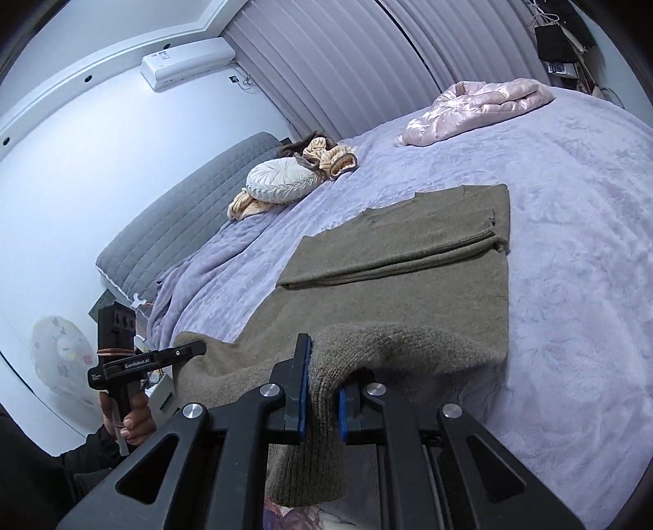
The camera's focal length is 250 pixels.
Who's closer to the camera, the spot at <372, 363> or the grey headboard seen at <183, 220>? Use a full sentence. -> Of the spot at <372, 363> and the grey headboard seen at <183, 220>, the shallower in depth is the spot at <372, 363>.
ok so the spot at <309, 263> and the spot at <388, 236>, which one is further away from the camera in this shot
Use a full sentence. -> Of the spot at <309, 263> and the spot at <388, 236>, the one with the larger depth is the spot at <309, 263>.
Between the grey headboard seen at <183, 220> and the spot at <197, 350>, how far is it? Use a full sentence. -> The actual distance between the spot at <197, 350> and the grey headboard seen at <183, 220> is close to 126.1 centimeters.
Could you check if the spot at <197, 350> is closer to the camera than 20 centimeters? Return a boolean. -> False
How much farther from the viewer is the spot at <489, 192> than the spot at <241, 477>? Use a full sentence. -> From the viewpoint, the spot at <489, 192> is farther than the spot at <241, 477> by approximately 26.0 centimeters.
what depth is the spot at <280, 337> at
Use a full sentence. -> The z-distance from the camera to the spot at <280, 337> is 36.6 centimeters.
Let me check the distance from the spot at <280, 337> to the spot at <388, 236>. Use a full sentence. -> From the spot at <280, 337> to the spot at <388, 236> it is 23.0 centimeters.
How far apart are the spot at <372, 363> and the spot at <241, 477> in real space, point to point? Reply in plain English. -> Straight-line distance, the spot at <372, 363> to the spot at <241, 477>: 6.6 centimeters.
